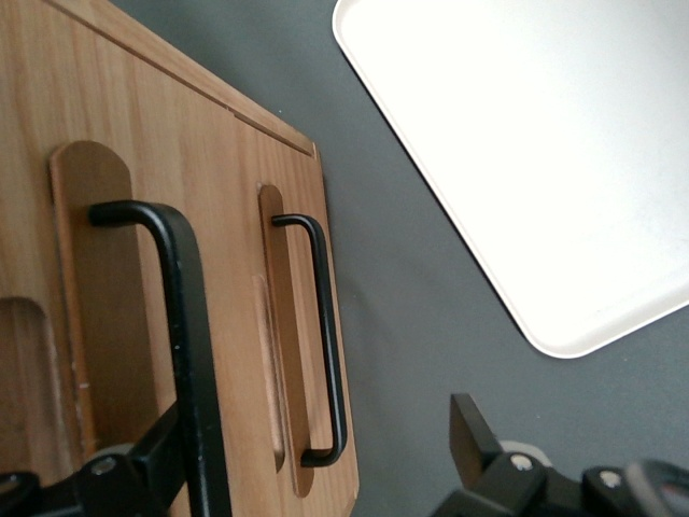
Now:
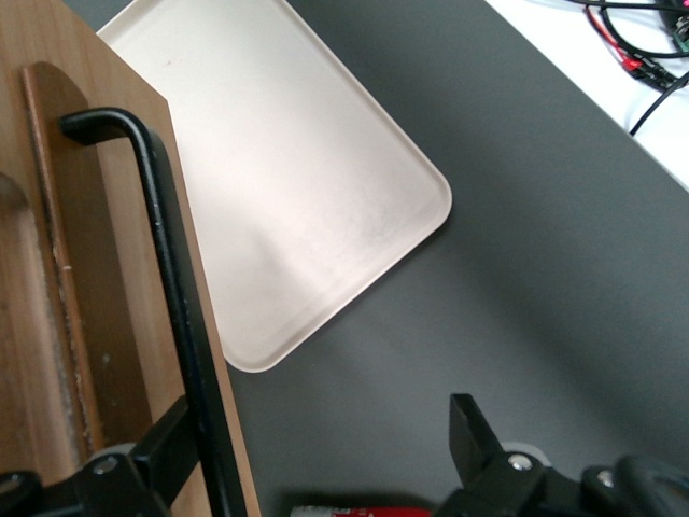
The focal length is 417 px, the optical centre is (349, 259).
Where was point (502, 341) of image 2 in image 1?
out of view
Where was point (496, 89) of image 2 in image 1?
out of view
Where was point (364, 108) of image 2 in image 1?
out of view
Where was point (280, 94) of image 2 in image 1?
[648, 20]
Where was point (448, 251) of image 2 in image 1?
out of view
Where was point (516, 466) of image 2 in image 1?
on the gripper
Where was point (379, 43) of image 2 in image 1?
out of view
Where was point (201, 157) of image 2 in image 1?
[526, 98]
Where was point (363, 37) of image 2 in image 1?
out of view
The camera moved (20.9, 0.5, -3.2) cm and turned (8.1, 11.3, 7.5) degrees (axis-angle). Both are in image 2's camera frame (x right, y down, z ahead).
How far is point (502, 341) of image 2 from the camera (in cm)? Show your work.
In image 1: out of view, so can't triangulate
Depth ≈ 38.4 cm
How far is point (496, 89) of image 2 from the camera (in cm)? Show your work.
In image 1: out of view, so can't triangulate
Depth ≈ 40.1 cm
